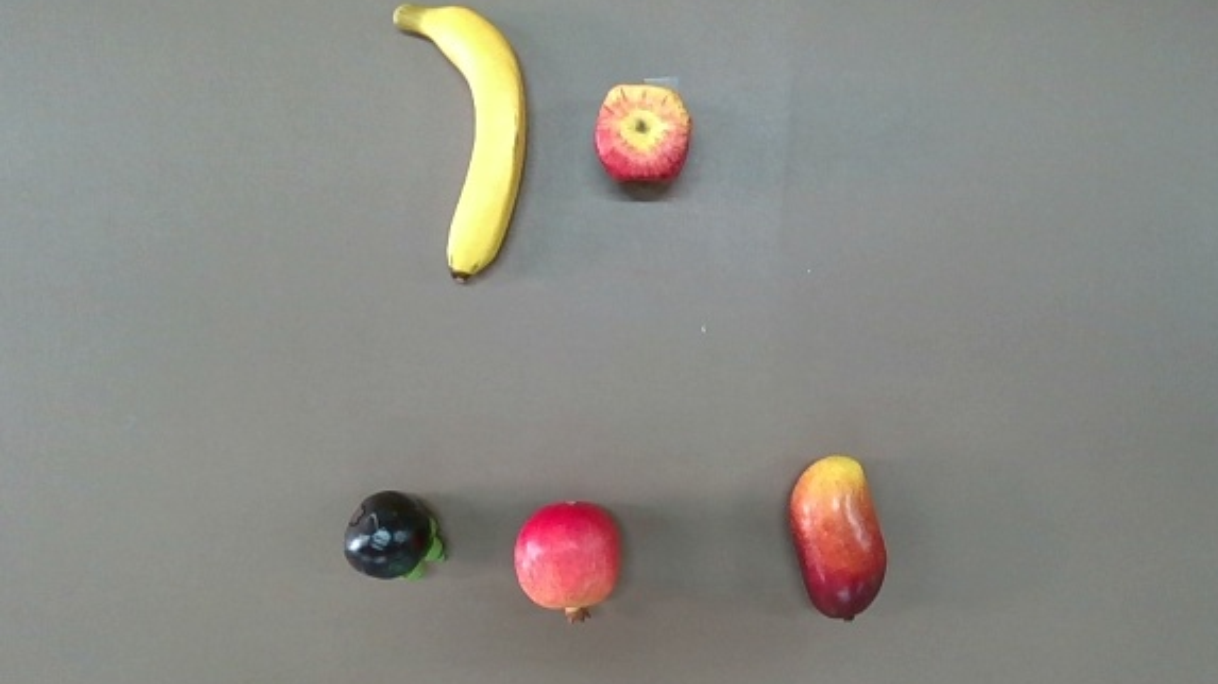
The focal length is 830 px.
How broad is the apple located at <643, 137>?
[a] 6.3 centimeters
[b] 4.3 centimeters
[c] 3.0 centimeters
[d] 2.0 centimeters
[a] 6.3 centimeters
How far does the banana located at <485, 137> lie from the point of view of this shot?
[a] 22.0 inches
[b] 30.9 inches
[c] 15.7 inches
[a] 22.0 inches
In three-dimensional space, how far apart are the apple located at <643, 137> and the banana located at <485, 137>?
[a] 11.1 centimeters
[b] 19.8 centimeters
[a] 11.1 centimeters
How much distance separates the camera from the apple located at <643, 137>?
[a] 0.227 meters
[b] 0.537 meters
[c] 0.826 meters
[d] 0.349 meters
[b] 0.537 meters
